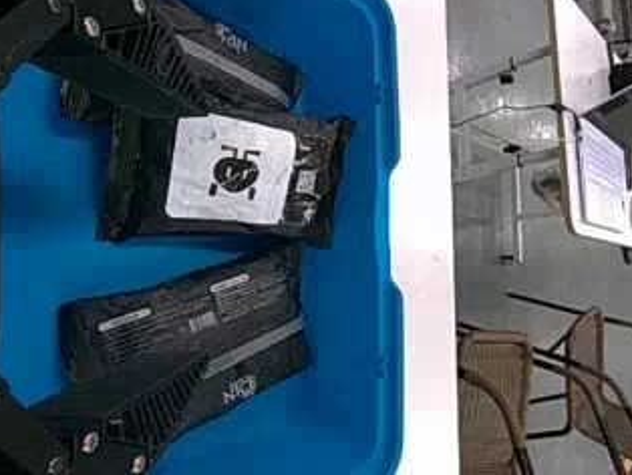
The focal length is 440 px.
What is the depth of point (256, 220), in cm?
25.7
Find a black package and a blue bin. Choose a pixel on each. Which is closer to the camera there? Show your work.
Black package: at (234, 174), depth ≈ 23.9 cm
Blue bin: at (321, 425), depth ≈ 29.9 cm
Depths: 23.9 < 29.9
Answer: black package
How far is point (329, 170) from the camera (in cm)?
27.7
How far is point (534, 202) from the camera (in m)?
2.414
